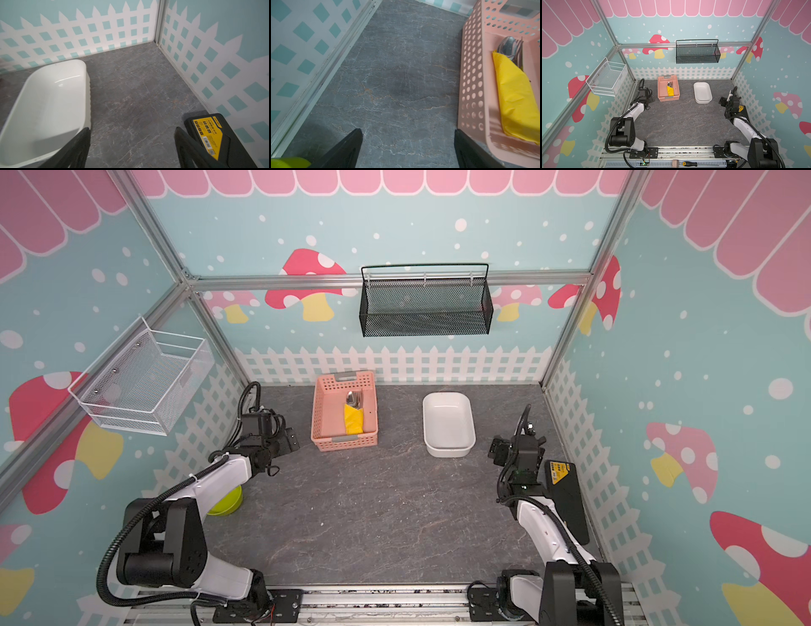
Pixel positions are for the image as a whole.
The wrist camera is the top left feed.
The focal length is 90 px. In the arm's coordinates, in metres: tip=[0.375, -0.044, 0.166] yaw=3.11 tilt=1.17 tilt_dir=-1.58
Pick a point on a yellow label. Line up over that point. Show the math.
Yellow label: at (208, 134)
Where the gripper would land: (134, 151)
Gap right in the picture ≈ 0.162 m
Gap up in the picture ≈ 0.026 m
Picture right, in the arm's axes = (cos(yaw), sin(yaw)) = (cos(3.11), sin(3.11)) = (-1.000, 0.032)
Picture up, in the arm's axes = (-sin(yaw), cos(yaw)) = (-0.032, -1.000)
Move = gap right × picture right + gap up × picture up = 0.162 × (-1.000, 0.032) + 0.026 × (-0.032, -1.000) = (-0.163, -0.021) m
Goal = tip + move = (0.375, -0.044) + (-0.163, -0.021) = (0.212, -0.065) m
Distance to move = √((-0.163)² + (-0.021)²) = 0.164 m
Lined up already (within 0.02 m)? 0.164 ≥ 0.02, so no
